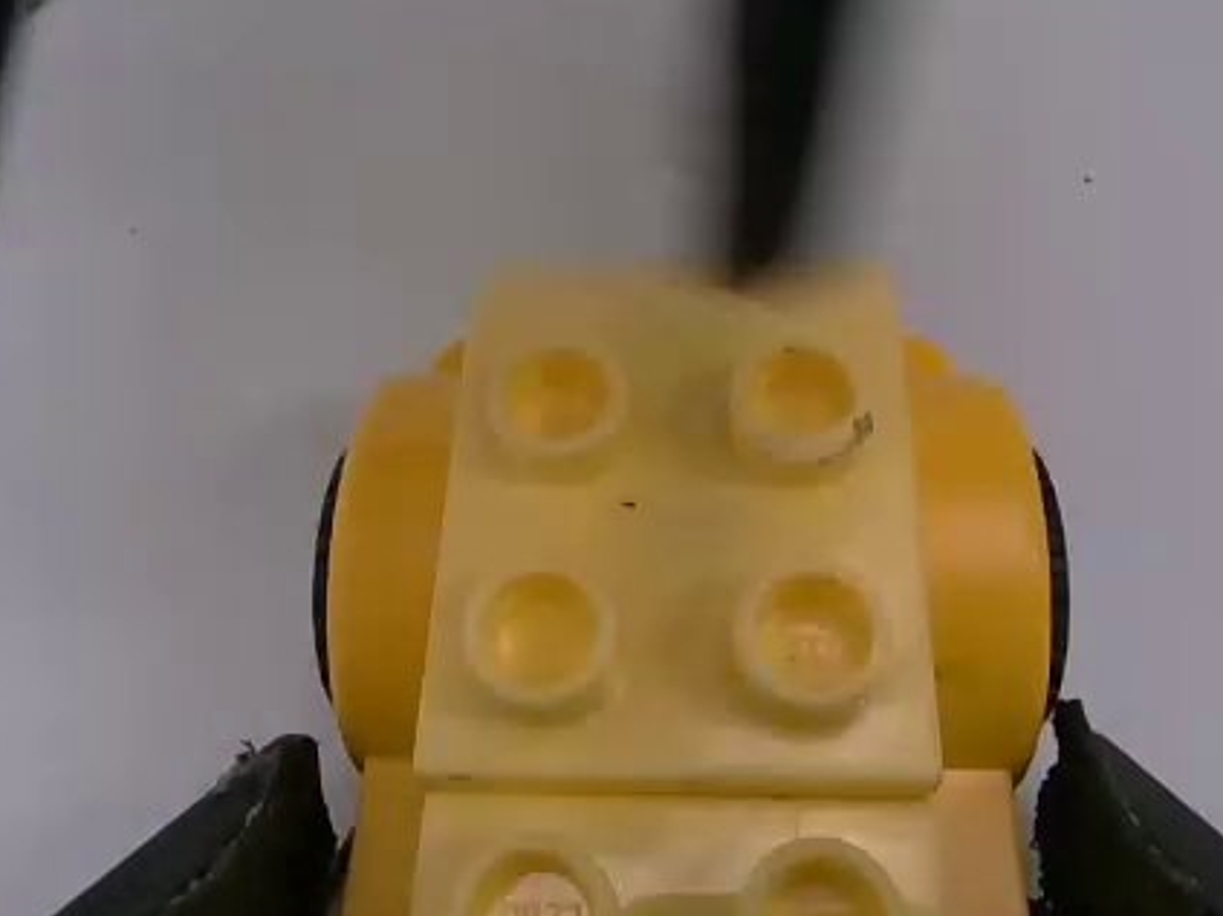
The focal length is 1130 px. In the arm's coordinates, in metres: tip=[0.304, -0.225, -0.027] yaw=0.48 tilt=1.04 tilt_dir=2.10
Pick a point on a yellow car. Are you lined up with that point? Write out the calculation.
Yellow car: pixel (675, 530)
Spot straight below the gripper: (663, 807)
Error right in the picture ≈ 0.004 m
Error up in the picture ≈ 0.009 m
Picture right, in the arm's axes = (cos(yaw), sin(yaw)) = (cos(0.48), sin(0.48)) = (0.887, 0.462)
Picture up, in the arm's axes = (-sin(yaw), cos(yaw)) = (-0.462, 0.887)
Move = error right · picture right + error up · picture up = 0.004 · (0.887, 0.462) + 0.009 · (-0.462, 0.887) = (-0.001, 0.010) m
Target = tip + move = (0.304, -0.225) + (-0.001, 0.010) = (0.303, -0.215) m
Length of the move = √((-0.001)² + 0.010²) = 0.010 m
Lined up (within 0.02 m)? 0.010 < 0.02, so yes
